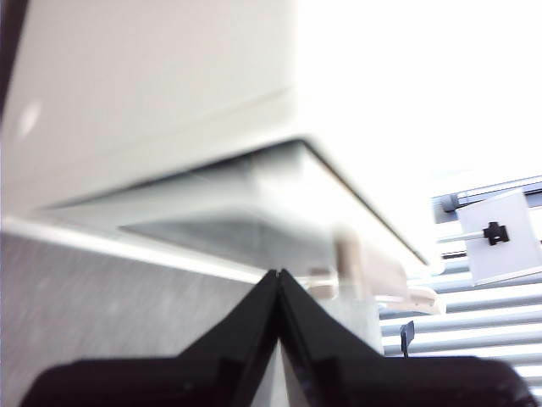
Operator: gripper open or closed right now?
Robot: The gripper looks closed, with the dark fingertips together at the bottom of the frame.
Operator: What is the distance between the spot at pixel (170, 111) and the point at (156, 264), measured point to point? Use metres.
Robot: approx. 0.218 m
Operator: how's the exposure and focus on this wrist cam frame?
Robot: Overexposed and blurry up close
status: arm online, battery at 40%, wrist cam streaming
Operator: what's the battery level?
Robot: The battery is at 40%.
Operator: Depth estimate for the spot at pixel (170, 111), please. Use metres.
Robot: approx. 0.137 m
Operator: Depth-wise, the point at (170, 173) or the point at (156, 264): which comes first?
Robot: the point at (170, 173)
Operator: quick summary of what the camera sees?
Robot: A blurry, tilted close-up of a large pale boxy object over a grey surface, with dark gripper fingers at the bottom and white horizontal slats at the right.
Operator: How far is the point at (215, 32) from the point at (170, 173)? Use metres.
Robot: approx. 0.053 m
